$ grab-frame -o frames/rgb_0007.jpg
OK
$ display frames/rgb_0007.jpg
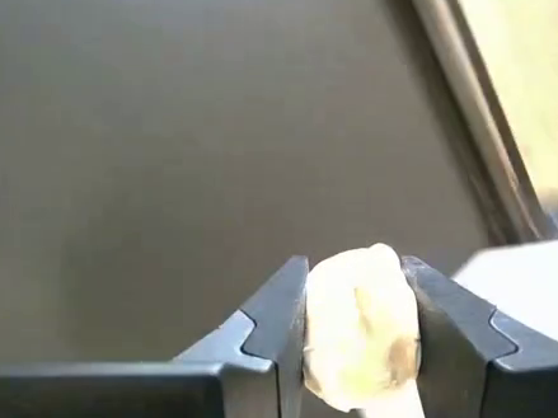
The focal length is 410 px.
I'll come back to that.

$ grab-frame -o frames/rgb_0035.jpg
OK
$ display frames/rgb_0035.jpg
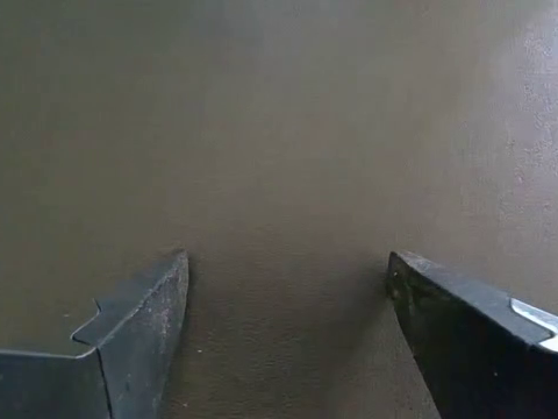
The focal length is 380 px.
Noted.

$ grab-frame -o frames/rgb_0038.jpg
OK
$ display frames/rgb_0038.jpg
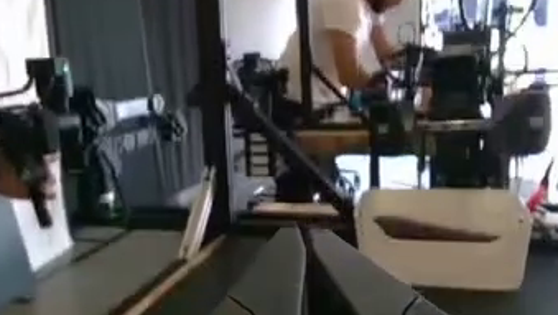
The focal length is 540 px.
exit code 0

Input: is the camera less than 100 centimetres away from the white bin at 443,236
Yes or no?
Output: yes
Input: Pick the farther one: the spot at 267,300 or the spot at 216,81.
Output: spot at 216,81
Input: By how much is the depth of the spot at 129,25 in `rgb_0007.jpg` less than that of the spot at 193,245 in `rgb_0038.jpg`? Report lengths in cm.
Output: 52.0
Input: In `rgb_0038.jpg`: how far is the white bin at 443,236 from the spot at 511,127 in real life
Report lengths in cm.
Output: 16.0
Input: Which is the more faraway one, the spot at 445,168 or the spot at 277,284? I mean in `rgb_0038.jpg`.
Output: spot at 445,168
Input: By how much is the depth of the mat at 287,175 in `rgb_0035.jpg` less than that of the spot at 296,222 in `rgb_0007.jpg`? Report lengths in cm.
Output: 17.7
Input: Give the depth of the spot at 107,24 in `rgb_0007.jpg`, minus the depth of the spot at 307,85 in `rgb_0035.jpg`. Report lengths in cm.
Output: 12.6
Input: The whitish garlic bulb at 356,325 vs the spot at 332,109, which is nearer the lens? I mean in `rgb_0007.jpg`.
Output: whitish garlic bulb at 356,325
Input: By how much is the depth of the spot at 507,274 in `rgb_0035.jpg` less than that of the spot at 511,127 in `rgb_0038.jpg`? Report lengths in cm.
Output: 45.9
